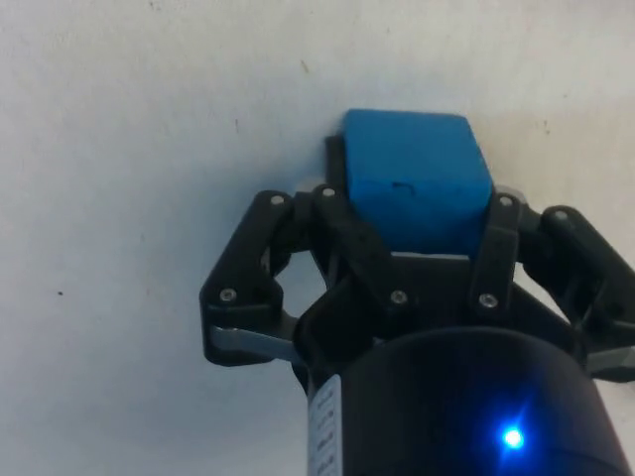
- distance from camera to the spot at pixel (417, 406): 11.0 cm.
- estimated 3D distance, the spot at pixel (233, 424) to the spot at pixel (158, 91): 22.6 cm.
- distant one of the spot at pixel (196, 204), the spot at pixel (233, 424): The spot at pixel (233, 424).
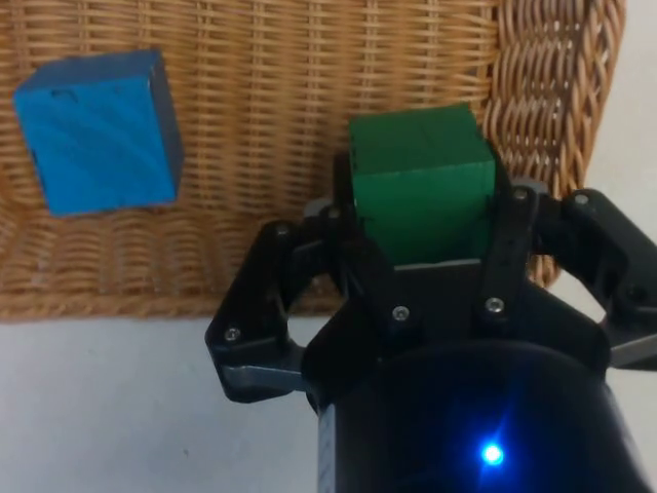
- distance from camera to the spot at pixel (65, 346): 36.0 cm.
- estimated 3D distance, the spot at pixel (563, 52) to the spot at pixel (265, 111): 13.4 cm.
- distant one of the spot at pixel (265, 111), the spot at pixel (457, 350): The spot at pixel (265, 111).
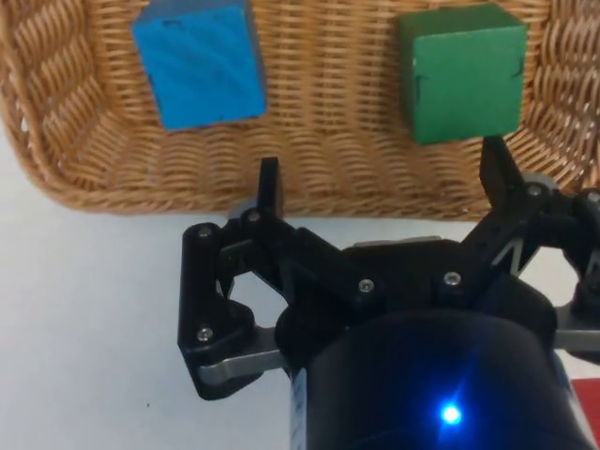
- distance from camera to the spot at pixel (430, 73): 26.3 cm.
- estimated 3D distance, the spot at pixel (94, 419) to the spot at pixel (430, 73): 38.7 cm.
- distant one of the spot at pixel (143, 337), the spot at pixel (529, 23): The spot at pixel (143, 337).
